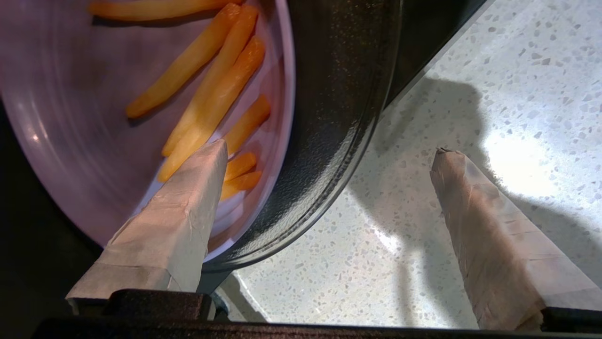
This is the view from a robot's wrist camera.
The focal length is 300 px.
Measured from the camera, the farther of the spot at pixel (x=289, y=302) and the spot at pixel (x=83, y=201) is the spot at pixel (x=289, y=302).
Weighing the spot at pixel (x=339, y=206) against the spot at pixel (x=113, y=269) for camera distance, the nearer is the spot at pixel (x=113, y=269).
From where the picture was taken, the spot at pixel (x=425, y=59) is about 0.125m away.
